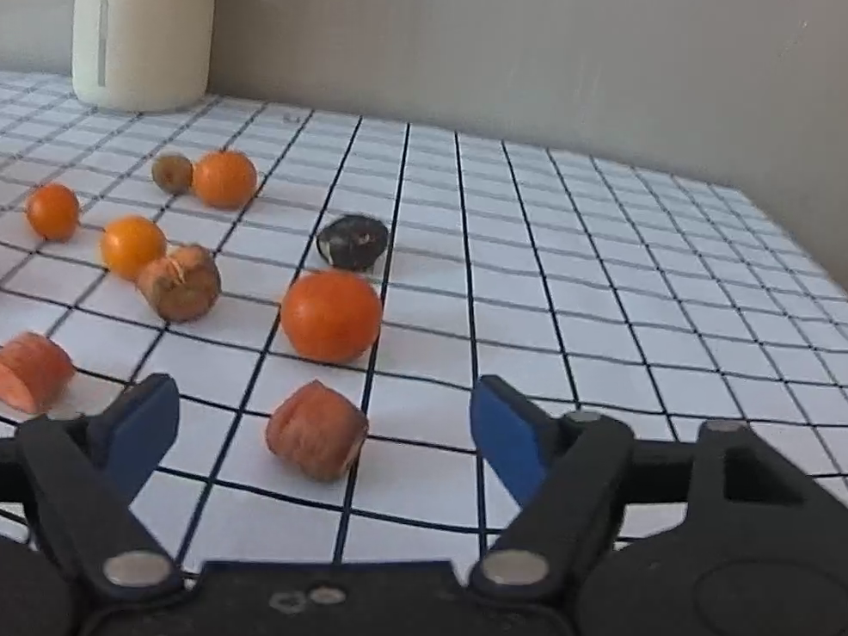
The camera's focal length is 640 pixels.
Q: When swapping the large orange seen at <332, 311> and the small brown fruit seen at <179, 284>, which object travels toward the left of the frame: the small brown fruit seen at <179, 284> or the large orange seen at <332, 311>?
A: the large orange
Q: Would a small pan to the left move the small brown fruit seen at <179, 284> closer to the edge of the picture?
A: no
